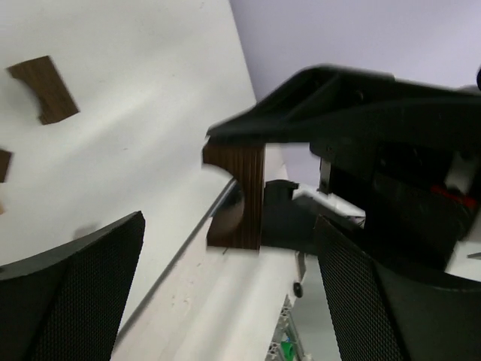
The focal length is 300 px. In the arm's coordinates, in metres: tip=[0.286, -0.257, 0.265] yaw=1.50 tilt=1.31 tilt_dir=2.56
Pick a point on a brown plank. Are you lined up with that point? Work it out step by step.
Brown plank: pixel (39, 73)
Going straight down, the gripper lands at: (227, 217)
Offset right in the image ≈ 0.009 m (measured parallel to the ground, though from here the point appears left of the landing spot)
Offset up in the image ≈ 0.135 m
Image right, in the arm's axes = (cos(yaw), sin(yaw)) = (cos(1.50), sin(1.50)) = (0.071, 0.997)
Image up, in the arm's axes = (-sin(yaw), cos(yaw)) = (-0.997, 0.071)
Move = offset right × image right + offset up × image up = 0.009 × (0.071, 0.997) + 0.135 × (-0.997, 0.071) = (-0.134, 0.019) m
Target = tip + move = (0.286, -0.257) + (-0.134, 0.019) = (0.152, -0.238) m
Distance to move = √((-0.134)² + 0.019²) = 0.135 m
Lined up (within 0.02 m)? 0.135 ≥ 0.02, so no
